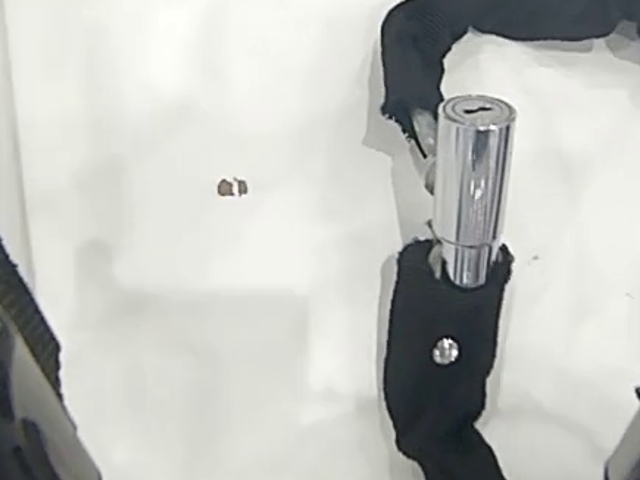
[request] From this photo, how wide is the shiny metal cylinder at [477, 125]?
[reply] 1.8 centimeters.
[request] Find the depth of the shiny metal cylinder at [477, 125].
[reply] 16.5 centimeters.
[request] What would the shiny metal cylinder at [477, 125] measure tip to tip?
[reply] 4.8 centimeters.
